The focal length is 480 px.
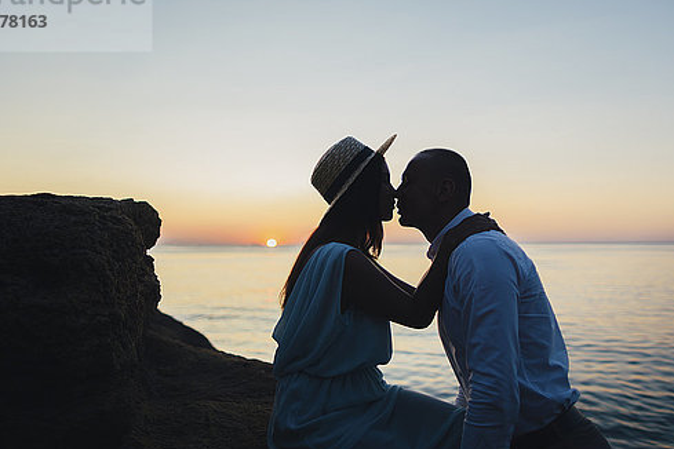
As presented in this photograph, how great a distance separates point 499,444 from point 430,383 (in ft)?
28.8

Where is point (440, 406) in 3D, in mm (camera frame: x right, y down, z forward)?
(614, 1082, 2831)

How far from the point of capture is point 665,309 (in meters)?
18.6

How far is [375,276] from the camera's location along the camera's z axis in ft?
9.03

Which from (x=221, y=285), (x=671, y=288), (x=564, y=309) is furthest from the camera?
(x=221, y=285)

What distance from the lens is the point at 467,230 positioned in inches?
110

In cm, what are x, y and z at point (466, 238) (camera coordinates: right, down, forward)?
(74, 8, 272)

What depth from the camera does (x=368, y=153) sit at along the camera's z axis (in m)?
3.28

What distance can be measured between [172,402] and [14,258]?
1516mm

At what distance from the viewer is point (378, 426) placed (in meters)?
2.72

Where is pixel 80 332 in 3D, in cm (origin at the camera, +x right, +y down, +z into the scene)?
(-120, 51, 232)

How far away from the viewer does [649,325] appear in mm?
15630

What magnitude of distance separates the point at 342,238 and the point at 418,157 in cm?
74

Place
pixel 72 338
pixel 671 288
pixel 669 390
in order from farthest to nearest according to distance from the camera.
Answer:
pixel 671 288 → pixel 669 390 → pixel 72 338

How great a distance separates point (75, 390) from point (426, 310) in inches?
73.3

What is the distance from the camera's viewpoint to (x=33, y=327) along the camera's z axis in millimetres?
2264

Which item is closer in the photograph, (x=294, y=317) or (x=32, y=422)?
(x=32, y=422)

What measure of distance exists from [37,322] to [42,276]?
0.28 metres

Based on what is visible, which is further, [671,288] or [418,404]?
[671,288]

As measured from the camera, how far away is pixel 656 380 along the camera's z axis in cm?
975

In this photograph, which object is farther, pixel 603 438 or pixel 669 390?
pixel 669 390

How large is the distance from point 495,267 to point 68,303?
2.10 m

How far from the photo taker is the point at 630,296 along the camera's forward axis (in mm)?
22884
